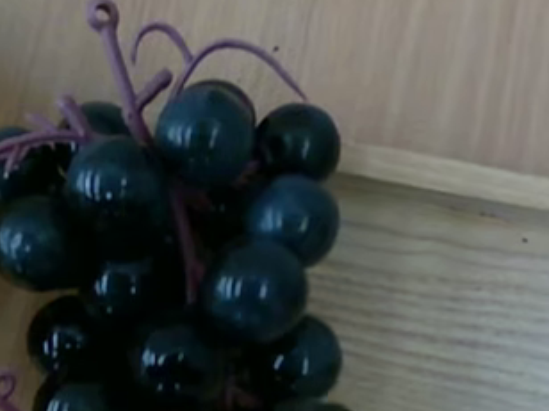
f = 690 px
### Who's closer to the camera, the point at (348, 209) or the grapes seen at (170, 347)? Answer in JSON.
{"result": "grapes seen at (170, 347)"}

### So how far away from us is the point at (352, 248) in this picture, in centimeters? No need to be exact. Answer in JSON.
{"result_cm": 19}

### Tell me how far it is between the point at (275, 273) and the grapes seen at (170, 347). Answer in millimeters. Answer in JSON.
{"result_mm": 26}

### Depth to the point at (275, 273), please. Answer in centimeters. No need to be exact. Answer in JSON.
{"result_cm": 13}

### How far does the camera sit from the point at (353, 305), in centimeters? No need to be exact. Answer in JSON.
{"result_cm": 19}

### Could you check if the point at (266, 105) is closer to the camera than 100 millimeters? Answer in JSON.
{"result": false}

